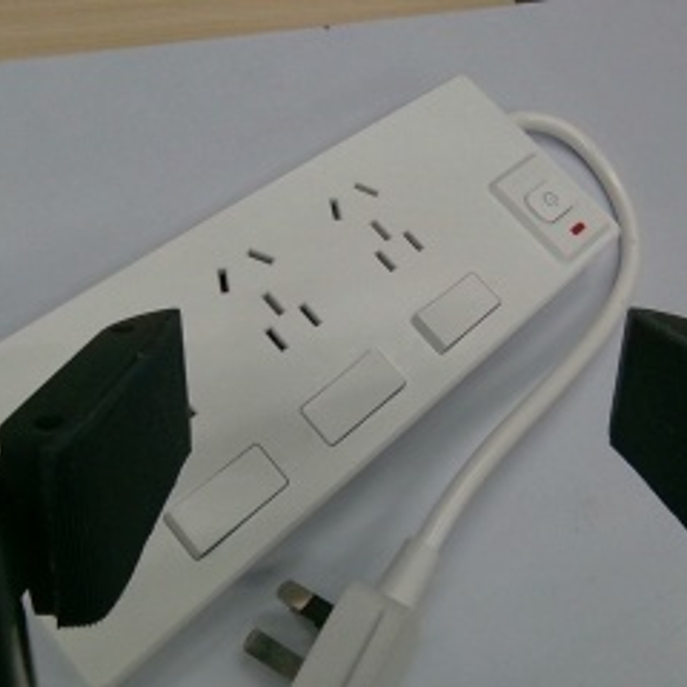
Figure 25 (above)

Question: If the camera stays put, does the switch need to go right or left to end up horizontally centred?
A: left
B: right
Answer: B

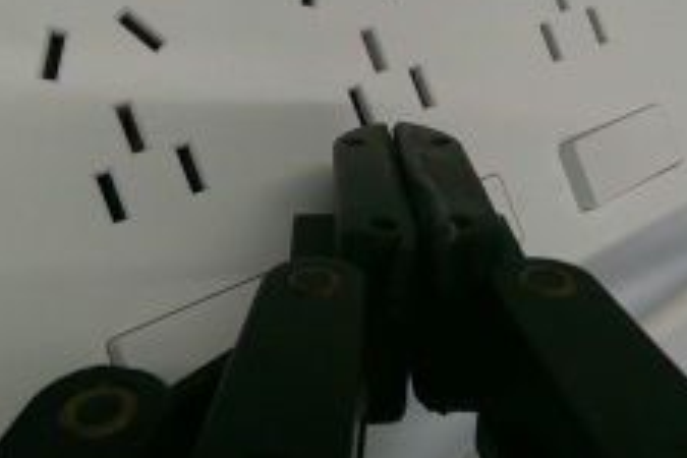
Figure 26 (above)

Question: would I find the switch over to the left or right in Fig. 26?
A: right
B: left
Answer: A

